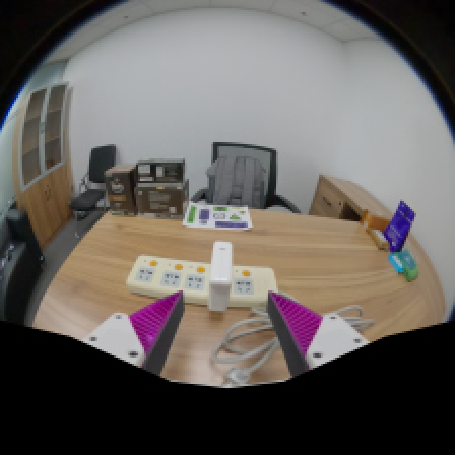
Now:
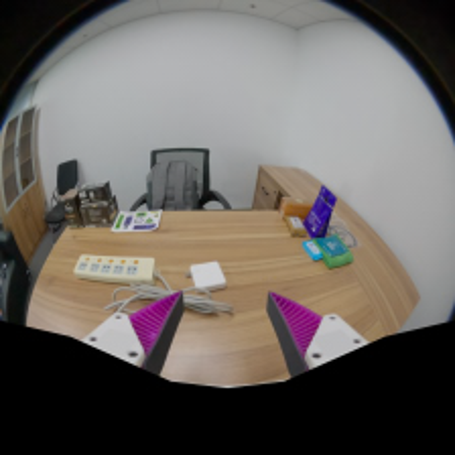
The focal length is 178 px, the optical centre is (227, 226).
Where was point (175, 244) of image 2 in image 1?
[281, 251]
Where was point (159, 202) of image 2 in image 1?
[225, 199]
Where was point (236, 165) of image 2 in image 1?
[292, 172]
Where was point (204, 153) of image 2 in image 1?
[271, 153]
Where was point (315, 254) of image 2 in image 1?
[400, 268]
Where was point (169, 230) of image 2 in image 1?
[266, 232]
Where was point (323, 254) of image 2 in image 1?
[405, 268]
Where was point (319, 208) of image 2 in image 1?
[399, 222]
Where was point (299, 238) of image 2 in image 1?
[385, 251]
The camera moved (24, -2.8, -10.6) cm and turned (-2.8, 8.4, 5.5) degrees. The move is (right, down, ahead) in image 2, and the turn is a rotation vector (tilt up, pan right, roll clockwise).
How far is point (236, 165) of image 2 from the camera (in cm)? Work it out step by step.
Match in image 1: (292, 172)
Lens distortion: too large to triangulate
Estimated depth ≈ 172.6 cm
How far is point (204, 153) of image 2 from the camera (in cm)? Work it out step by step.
Match in image 1: (271, 153)
Lens distortion: too large to triangulate
Estimated depth ≈ 115.0 cm
